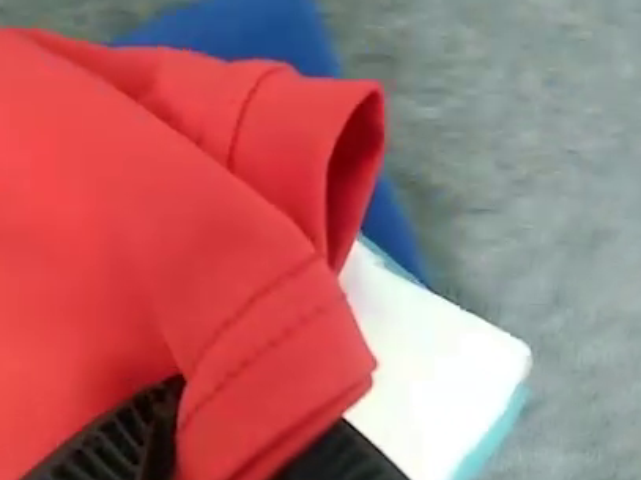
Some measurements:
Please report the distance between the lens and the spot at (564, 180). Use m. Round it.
0.28 m.
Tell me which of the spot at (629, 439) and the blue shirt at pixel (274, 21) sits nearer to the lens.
The blue shirt at pixel (274, 21).
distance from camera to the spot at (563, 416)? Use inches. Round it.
11 in.
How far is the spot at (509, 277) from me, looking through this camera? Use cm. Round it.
28 cm.
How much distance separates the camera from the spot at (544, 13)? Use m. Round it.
0.29 m.
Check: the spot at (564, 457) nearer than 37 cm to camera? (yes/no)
Yes.
